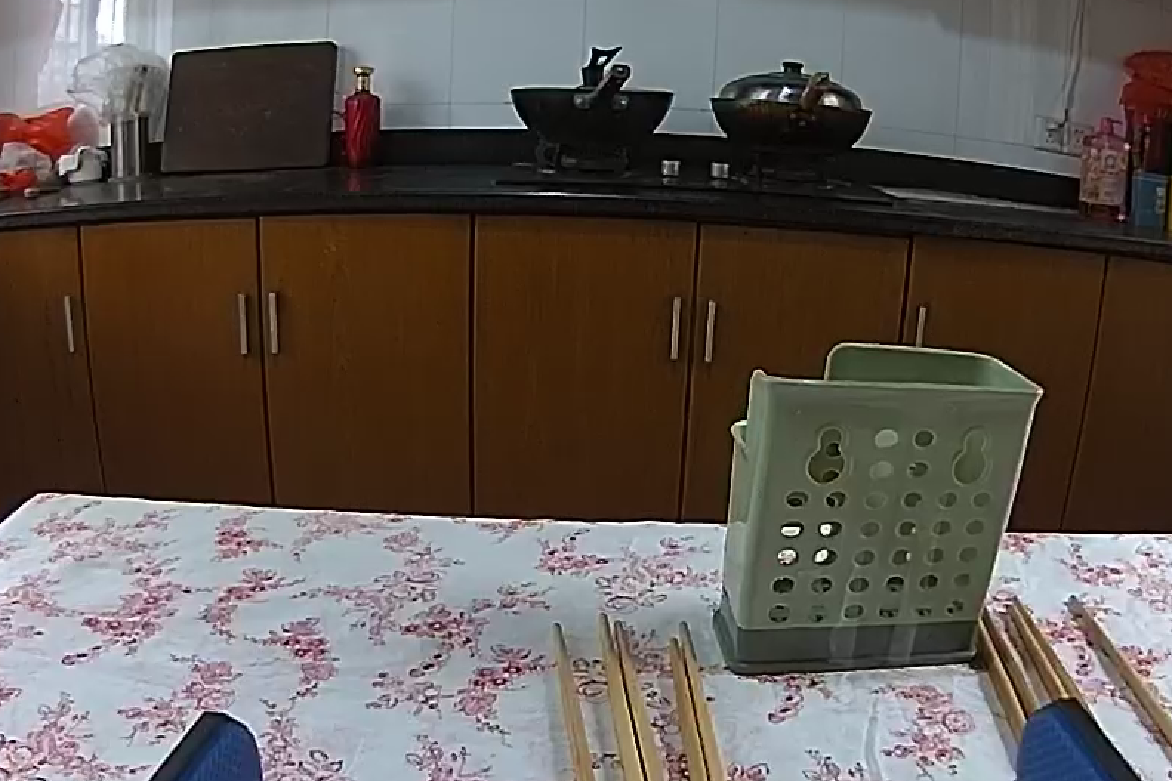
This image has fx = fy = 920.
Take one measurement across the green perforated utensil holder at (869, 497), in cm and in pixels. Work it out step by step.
Physical size ≈ 15.0 cm
Edges: (864, 666), (892, 347)
Size in the image = √((892 − 864)² + (666 − 347)²) = 320 px
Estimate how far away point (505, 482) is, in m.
1.590
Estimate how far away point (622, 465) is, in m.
1.590
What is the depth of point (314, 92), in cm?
179.3
